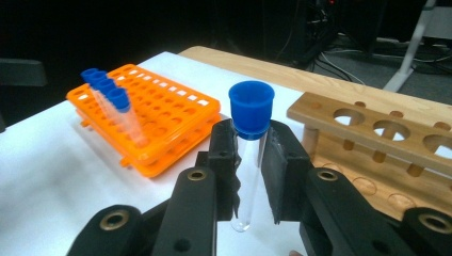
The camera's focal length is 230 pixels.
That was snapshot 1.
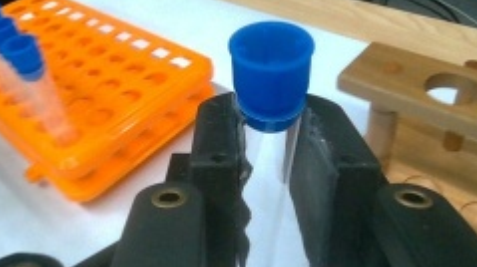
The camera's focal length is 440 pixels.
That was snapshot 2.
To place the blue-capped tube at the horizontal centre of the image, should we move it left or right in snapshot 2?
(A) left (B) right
B
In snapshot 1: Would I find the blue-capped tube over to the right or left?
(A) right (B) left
B
